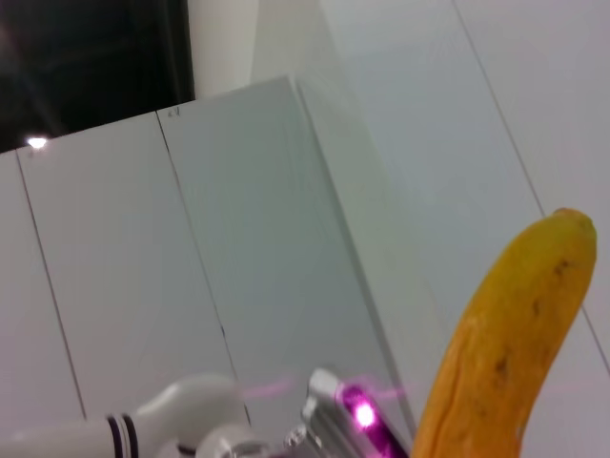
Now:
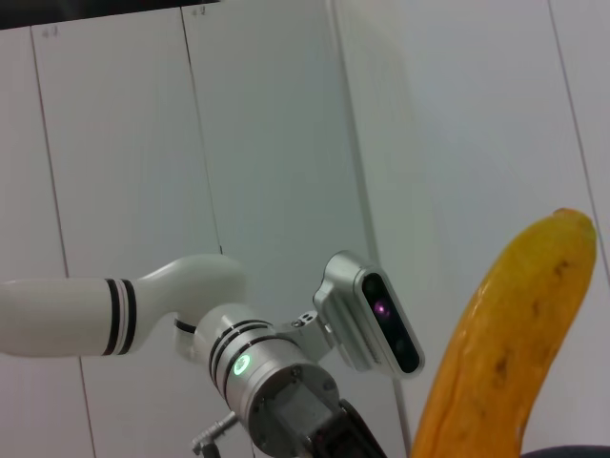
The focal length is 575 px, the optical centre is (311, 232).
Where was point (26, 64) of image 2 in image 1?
[16, 186]
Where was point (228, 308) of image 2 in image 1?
[225, 430]
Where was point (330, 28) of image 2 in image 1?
[299, 109]
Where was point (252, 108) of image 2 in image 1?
[236, 194]
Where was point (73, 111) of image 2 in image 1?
[67, 223]
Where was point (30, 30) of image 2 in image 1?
[16, 153]
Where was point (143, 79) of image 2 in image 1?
[129, 183]
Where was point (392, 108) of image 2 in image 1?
[367, 178]
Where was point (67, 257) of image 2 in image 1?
[76, 366]
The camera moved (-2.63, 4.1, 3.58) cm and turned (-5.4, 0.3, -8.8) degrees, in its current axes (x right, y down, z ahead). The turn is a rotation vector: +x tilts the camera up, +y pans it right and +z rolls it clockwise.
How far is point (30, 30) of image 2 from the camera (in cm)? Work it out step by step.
Same point in image 1: (16, 153)
Lens distortion: small
With the camera's turn undone = (16, 153) rotated by (5.4, -0.3, 8.8) degrees = (26, 51)
Shift in y = 51 − 30 = 21 px
Pixels from centre = 51 − 232 = -181 px
Depth = (focal length × move down − pixels from centre × move ahead) / shift = (575 × 4.1 − (-181) × 3.58) / 21 = (2357.5 − (-647.98)) / 21 = 3005.48 / 21 = 143.1 cm
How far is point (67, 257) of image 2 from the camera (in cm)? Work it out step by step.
Same point in image 1: (76, 366)
Lens distortion: small
With the camera's turn undone = (76, 366) rotated by (5.4, -0.3, 8.8) degrees = (62, 273)
Shift in y = 273 − 257 = 16 px
Pixels from centre = 273 − 232 = 41 px
Depth = (focal length × move down − pixels from centre × move ahead) / shift = (575 × 4.1 − 41 × 3.58) / 16 = (2357.5 − 146.78) / 16 = 2210.72 / 16 = 138.2 cm
